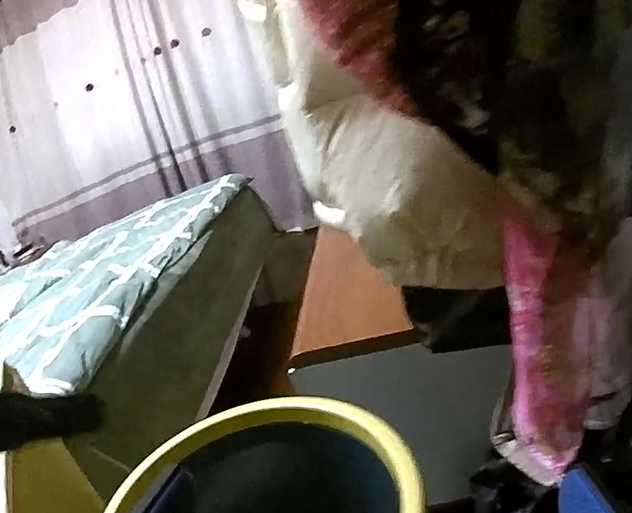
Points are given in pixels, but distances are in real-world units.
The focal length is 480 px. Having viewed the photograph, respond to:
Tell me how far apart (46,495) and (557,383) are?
65.4 centimetres

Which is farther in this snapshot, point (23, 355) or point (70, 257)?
point (70, 257)

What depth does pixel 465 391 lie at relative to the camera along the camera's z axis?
0.66m

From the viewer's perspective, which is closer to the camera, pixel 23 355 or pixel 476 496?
pixel 476 496

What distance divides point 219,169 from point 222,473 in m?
2.87

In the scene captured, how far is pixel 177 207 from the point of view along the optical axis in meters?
2.04

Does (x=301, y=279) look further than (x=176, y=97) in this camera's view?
No

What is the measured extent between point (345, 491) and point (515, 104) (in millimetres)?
312

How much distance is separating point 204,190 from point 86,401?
2.10 metres

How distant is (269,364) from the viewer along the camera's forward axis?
183.1 centimetres

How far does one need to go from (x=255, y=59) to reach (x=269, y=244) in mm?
1368

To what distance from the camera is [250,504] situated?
0.38 metres

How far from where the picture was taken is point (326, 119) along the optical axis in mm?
291

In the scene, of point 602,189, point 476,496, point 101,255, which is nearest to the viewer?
point 602,189

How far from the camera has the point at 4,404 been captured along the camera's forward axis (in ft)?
0.44

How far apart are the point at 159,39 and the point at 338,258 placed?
263.8 centimetres

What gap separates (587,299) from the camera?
178mm

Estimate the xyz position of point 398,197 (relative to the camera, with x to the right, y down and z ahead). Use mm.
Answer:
(46, -34, 265)

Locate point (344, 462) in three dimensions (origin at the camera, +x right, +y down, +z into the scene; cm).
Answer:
(2.0, 15.6, 33.9)

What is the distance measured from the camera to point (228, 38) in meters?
2.83

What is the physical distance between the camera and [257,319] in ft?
7.33

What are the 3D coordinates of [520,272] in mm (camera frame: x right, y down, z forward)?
(87, 5, 191)

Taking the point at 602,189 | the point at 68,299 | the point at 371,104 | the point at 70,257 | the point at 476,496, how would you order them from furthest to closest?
the point at 70,257, the point at 68,299, the point at 476,496, the point at 371,104, the point at 602,189
